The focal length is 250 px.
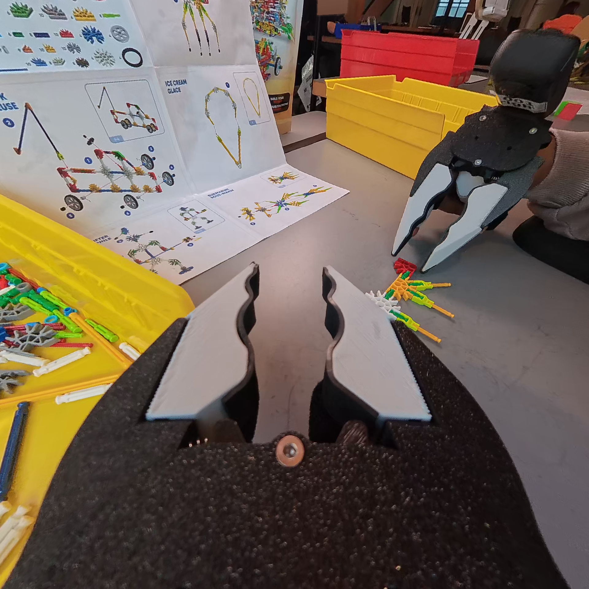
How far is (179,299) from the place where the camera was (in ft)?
0.379

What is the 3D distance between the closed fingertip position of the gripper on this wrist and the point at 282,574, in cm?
12.8

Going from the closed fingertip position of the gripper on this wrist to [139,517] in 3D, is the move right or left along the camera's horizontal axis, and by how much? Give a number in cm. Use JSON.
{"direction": "left", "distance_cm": 2.7}

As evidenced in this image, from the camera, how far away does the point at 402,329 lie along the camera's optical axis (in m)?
0.091

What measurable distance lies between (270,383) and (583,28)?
354.3cm

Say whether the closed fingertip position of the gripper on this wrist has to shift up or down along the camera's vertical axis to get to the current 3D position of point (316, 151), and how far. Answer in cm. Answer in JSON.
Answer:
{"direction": "up", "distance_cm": 28.8}

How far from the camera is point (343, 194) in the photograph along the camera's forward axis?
1.311 ft

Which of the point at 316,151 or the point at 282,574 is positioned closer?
the point at 282,574

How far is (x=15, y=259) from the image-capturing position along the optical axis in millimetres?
217

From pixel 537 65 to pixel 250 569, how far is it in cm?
28.1

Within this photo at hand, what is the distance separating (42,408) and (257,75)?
1.616 feet

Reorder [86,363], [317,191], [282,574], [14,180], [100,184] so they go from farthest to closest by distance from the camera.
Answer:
[317,191]
[100,184]
[14,180]
[86,363]
[282,574]

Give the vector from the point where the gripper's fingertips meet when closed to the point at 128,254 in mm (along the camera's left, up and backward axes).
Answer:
(187, 31, -127)

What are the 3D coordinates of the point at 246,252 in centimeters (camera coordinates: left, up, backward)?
(5.7, 5.0, -29.3)

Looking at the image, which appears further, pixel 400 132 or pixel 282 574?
pixel 400 132

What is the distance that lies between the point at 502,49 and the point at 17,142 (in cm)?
40.8

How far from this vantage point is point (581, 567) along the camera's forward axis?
130 mm

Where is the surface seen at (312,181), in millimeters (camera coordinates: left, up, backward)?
(-30, 195, -425)

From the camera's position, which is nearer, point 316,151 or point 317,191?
point 317,191

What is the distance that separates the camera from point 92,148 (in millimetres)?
272

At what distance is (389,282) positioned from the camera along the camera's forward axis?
269mm

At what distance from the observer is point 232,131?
0.378m

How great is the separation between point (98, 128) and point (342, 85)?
1.408 feet

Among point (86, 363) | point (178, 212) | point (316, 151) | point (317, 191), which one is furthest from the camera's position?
point (316, 151)

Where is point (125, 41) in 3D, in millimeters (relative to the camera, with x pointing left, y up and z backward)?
(177, 266, -259)

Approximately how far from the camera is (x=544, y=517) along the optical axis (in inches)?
5.64

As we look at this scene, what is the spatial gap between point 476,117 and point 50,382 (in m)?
0.431
